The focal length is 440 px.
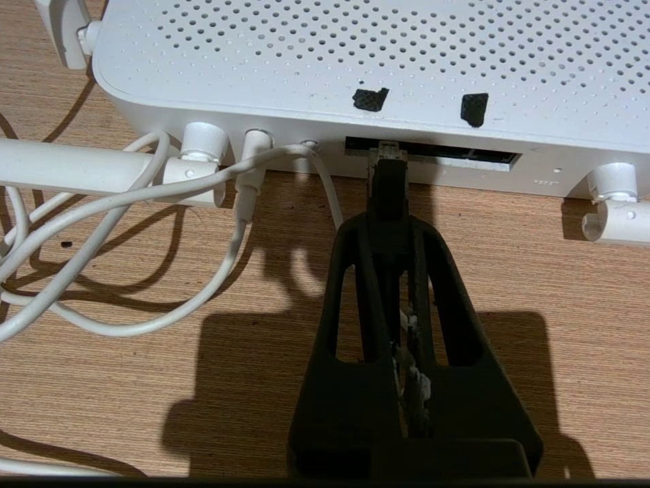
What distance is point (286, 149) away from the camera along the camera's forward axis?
13.5cm

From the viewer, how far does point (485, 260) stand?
146mm

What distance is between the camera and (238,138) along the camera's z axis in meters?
0.14

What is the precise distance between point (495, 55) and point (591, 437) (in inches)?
4.68

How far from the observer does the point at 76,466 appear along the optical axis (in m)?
0.12

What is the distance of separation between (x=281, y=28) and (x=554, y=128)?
0.09 metres

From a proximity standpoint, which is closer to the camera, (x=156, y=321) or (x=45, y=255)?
(x=156, y=321)

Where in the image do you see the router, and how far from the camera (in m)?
(417,68), 0.128 m

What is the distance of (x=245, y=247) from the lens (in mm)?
148

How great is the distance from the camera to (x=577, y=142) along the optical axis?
0.12 metres

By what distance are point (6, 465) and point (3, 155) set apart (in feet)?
0.28

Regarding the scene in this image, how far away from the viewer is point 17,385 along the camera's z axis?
0.14 metres

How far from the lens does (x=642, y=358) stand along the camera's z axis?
13.5 centimetres

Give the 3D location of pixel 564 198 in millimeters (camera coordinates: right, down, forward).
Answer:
(86, -16, 153)

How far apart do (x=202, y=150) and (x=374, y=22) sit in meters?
0.06

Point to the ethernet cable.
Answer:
(388, 154)

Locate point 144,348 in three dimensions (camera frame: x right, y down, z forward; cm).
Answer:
(-5.6, 3.2, 13.8)
